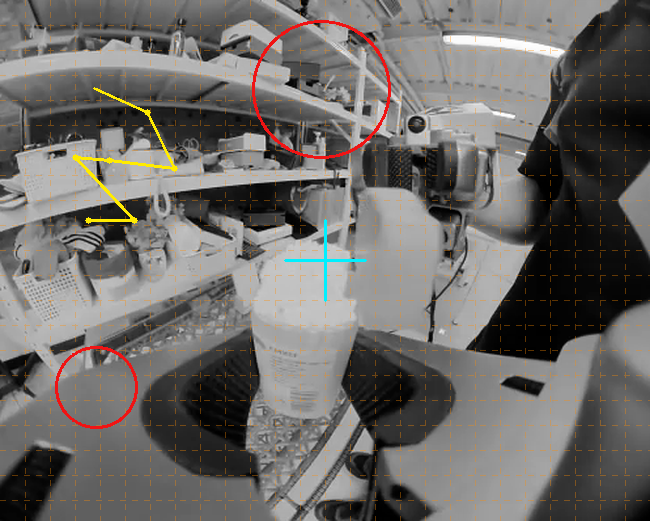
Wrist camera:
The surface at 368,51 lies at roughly one hundred sixty centimetres from the camera.
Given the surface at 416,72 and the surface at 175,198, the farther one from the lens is the surface at 416,72.
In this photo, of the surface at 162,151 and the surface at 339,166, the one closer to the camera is the surface at 162,151.
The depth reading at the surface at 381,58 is one hundred seventy-three centimetres.
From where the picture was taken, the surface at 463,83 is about two hundred forty-six centimetres away.
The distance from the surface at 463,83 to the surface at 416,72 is ninety-six centimetres.
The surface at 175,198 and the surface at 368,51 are two hundred seventy centimetres apart.
